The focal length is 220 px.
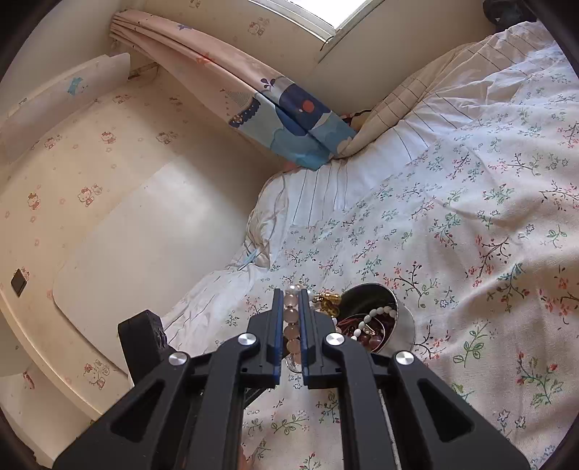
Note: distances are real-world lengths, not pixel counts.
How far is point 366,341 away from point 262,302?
327mm

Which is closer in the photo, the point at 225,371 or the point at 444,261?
the point at 225,371

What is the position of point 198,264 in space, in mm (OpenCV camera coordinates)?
(-376, 89, 856)

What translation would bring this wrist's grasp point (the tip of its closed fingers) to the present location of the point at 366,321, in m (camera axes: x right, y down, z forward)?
(0.083, 0.051, 0.097)

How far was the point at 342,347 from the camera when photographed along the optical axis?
0.239 feet

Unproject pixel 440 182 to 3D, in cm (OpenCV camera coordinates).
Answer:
(24.1, -9.7, 28.9)

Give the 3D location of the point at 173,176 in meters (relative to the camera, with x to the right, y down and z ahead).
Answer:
(-0.559, -0.316, 0.920)

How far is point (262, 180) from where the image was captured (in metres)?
1.207

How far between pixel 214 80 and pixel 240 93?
0.167 m

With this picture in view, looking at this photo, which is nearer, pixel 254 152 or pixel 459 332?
pixel 459 332

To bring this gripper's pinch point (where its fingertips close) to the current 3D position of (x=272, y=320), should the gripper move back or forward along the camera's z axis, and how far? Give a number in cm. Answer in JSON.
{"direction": "back", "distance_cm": 3.4}

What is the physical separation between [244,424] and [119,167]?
3.604 feet

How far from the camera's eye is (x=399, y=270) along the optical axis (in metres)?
0.255

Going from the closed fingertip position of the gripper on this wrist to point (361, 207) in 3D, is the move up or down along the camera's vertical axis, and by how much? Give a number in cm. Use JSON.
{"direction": "up", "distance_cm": 11.9}

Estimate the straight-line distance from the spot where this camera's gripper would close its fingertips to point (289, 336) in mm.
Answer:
21

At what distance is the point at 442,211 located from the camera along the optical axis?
23.5cm

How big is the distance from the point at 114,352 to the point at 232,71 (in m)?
1.260

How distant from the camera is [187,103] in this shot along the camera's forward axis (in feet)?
3.619

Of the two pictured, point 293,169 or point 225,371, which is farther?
point 293,169

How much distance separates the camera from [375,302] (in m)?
0.235

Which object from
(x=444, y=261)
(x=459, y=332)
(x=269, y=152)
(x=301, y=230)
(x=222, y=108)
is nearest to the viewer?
(x=459, y=332)

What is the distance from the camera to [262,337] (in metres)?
0.085

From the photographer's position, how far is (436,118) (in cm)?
41.2

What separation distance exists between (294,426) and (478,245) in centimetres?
27.6

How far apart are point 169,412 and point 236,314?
0.471m

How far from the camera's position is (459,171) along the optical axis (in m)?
0.258

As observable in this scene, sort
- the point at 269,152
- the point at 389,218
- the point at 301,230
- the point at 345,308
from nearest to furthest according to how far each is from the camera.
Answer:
the point at 345,308, the point at 389,218, the point at 301,230, the point at 269,152
